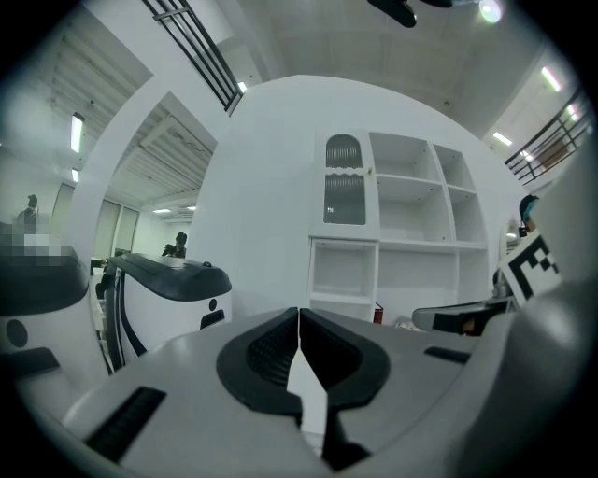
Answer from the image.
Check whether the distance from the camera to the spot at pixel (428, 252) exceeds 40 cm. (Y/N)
Y
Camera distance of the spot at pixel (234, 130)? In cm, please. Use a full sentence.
The z-distance from the camera to the spot at pixel (234, 130) is 133.5 cm.
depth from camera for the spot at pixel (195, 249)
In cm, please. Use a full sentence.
From the lens, the spot at pixel (195, 249) is about 111.0 cm away.
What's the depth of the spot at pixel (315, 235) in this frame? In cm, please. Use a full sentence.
The photo places the spot at pixel (315, 235) at a depth of 59.7 cm.
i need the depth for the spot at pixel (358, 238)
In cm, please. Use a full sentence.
Measured from the camera, the spot at pixel (358, 238) is 55.8 cm away.
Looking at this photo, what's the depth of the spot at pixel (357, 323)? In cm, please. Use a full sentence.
The camera sees the spot at pixel (357, 323) at a depth of 7.7 cm.
